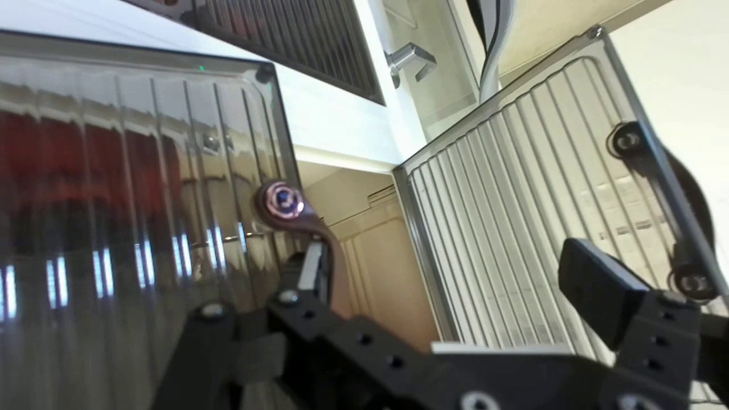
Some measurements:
Determine whether pixel x=531, y=214 is positioned farther from the camera than pixel x=491, y=352.
Answer: Yep.
Estimate, in the real 3D scene, the distance from pixel x=491, y=352 to pixel x=376, y=221. I need it in millimetres. Leave out the unit.
Answer: 341
From pixel x=146, y=29, how far is pixel x=329, y=204, in millimetres? Leave out the unit.
Answer: 286
Less than 280 mm from the camera: is that where pixel x=376, y=221 is?
Answer: Nope.
What's the z-distance of pixel x=146, y=29 from the camera, in millimetres? Leave out the unit.
Answer: 221
depth of pixel x=329, y=204
I need it in millimetres. Leave out the unit.
Answer: 481
What's the distance between pixel x=531, y=214 and pixel x=302, y=270, in millimetres? Leave out the unit.
Answer: 199
Need depth of pixel x=302, y=270 from the camera. I need it in millimetres. Leave out the unit.
Answer: 131
